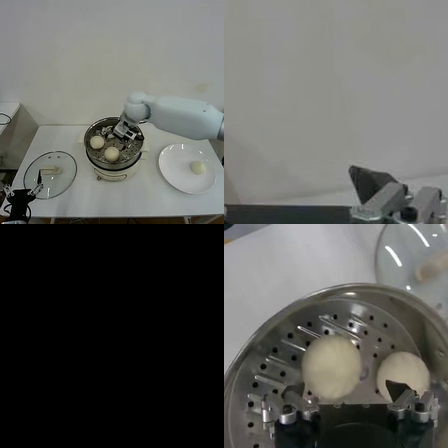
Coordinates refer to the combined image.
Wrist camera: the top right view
Q1. Taking depth into account, what's the distance between the surface at (370,29) and the surface at (386,163)?
A1. 26.0 centimeters.

Q2. Taking depth into account, what's the distance between the surface at (304,126) and the surface at (338,113)?
A2. 7.3 centimeters.

Q3. Taking depth into account, what's the distance between the surface at (435,36) and the surface at (334,78)?
A3. 19.5 centimeters.

Q4. So how far away from us is the surface at (435,36) in this picture?
A4. 69.4 centimeters.

